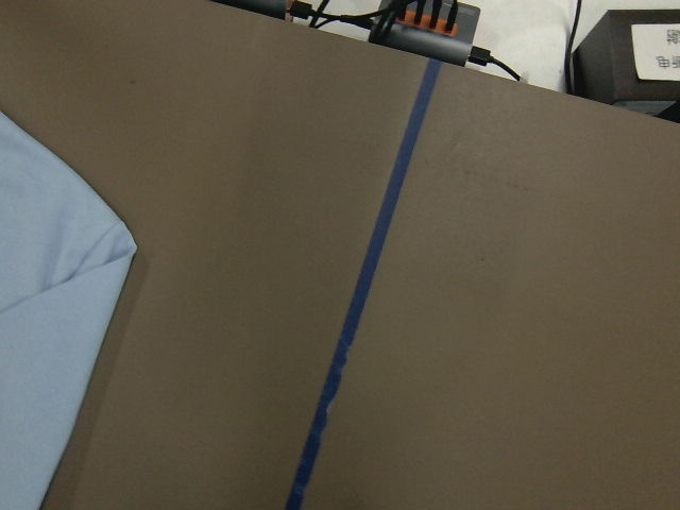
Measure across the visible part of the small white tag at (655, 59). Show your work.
Real span ~ 4.8 cm
Edge pixels: (655, 24), (655, 79)
Span in the image = 79 - 24 = 55 px
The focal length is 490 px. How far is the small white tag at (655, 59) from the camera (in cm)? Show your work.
Depth = focal length * real span / span in the image = 490 * 4.8 / 55 = 42.8 cm
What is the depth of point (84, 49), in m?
0.383
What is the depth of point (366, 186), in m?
0.363
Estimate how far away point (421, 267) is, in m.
0.354
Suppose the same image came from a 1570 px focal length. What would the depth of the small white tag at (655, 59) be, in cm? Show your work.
Depth = focal length * real span / span in the image = 1570 * 4.8 / 55 = 137.0 cm
